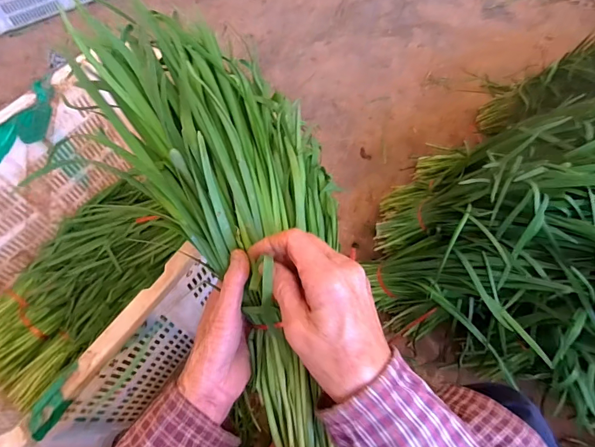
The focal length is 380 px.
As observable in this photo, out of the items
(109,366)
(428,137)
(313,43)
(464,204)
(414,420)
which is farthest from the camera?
(313,43)

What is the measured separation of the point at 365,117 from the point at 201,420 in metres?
0.942

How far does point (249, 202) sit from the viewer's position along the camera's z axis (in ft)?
1.084

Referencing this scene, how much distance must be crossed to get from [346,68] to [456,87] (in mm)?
337

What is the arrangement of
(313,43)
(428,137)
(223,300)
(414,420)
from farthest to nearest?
(313,43) > (428,137) > (223,300) > (414,420)

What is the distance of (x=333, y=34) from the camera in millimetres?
1257

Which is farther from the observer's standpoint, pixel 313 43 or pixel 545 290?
pixel 313 43

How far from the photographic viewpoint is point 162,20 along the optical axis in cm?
35.1

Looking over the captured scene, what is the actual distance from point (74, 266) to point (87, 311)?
3.89 inches

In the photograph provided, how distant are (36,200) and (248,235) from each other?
0.652 meters

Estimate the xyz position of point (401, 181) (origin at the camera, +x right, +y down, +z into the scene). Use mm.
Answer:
(265, -110, 971)

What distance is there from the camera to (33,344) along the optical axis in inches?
28.32

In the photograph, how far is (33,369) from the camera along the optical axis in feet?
2.286

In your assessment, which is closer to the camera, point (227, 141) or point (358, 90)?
point (227, 141)

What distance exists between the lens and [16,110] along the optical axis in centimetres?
65.4

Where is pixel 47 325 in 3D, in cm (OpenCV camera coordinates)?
(-48.1, 19.5, 73.2)

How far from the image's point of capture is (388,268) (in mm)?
739

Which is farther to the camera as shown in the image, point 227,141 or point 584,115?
point 584,115

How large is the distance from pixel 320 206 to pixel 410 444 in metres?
0.213

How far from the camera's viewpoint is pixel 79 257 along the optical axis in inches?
30.11

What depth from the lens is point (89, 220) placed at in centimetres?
85.3

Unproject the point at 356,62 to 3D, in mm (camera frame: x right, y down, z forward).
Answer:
(187, -514, 1188)

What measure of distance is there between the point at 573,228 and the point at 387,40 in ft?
3.106
